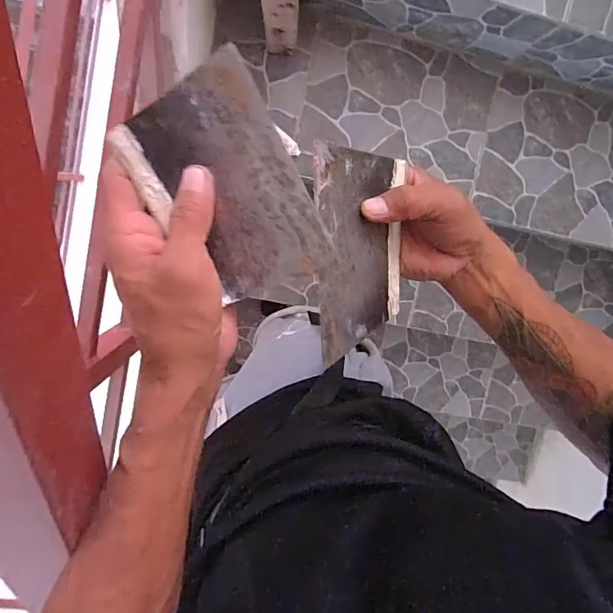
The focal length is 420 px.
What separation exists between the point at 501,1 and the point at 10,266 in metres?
0.73

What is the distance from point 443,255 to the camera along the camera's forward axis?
31.0 centimetres

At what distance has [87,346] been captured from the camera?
24.2cm

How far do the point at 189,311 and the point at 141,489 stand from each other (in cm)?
10.8

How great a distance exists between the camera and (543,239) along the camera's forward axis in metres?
1.05

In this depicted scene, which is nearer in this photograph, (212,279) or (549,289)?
(212,279)

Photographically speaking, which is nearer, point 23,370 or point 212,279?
point 23,370

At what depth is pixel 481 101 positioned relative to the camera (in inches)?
31.42

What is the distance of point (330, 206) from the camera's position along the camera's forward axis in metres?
0.25

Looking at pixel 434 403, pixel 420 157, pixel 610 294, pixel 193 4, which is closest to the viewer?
pixel 193 4

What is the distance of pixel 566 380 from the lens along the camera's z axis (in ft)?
1.09

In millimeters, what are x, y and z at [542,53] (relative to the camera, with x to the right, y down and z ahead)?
(434, -464, 673)

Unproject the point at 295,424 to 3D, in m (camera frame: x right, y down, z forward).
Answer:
(-0.007, 0.105, 0.416)

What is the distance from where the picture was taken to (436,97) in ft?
2.59

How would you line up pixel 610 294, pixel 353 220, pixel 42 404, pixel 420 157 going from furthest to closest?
1. pixel 610 294
2. pixel 420 157
3. pixel 353 220
4. pixel 42 404

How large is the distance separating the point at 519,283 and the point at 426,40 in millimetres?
668

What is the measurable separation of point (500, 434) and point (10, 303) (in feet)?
5.87

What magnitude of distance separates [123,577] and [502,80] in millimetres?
938

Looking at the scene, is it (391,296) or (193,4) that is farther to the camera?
(193,4)

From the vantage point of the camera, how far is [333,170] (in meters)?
0.25

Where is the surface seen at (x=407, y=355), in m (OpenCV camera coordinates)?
(0.330, 0.147, 1.356)

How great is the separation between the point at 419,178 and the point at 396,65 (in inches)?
24.10

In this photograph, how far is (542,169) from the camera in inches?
31.96
